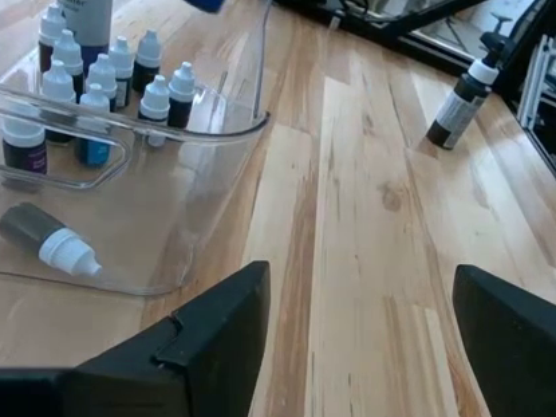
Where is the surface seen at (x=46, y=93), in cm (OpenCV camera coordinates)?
(-13.0, -6.5, 26.3)

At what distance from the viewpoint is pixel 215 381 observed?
0.072 meters

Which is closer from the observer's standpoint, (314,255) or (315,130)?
(314,255)

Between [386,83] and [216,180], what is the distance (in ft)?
1.476

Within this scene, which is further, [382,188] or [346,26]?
[346,26]

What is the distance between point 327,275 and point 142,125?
15.9cm

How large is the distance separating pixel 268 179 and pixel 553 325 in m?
0.269

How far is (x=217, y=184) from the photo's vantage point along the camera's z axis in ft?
0.592

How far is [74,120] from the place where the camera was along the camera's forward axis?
0.152 m

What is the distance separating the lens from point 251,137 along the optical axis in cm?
16.4

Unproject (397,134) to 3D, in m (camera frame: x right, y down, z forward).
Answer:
(0.128, -0.079, 0.455)

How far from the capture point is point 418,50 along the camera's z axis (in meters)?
0.695

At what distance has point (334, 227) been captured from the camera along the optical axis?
30.8cm

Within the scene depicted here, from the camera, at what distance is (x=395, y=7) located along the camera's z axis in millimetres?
723

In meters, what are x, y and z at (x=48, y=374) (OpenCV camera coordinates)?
(-0.019, 0.014, 0.040)

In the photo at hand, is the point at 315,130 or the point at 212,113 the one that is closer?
the point at 212,113

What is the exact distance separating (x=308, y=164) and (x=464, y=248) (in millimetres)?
144

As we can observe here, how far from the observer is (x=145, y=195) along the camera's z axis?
189mm

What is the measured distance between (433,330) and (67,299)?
0.202 meters

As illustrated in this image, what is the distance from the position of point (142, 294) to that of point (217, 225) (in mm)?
66

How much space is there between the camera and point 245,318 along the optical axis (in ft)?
0.281

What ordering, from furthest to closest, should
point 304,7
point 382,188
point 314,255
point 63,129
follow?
point 304,7
point 382,188
point 314,255
point 63,129

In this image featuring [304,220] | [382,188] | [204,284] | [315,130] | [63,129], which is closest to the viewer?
[63,129]
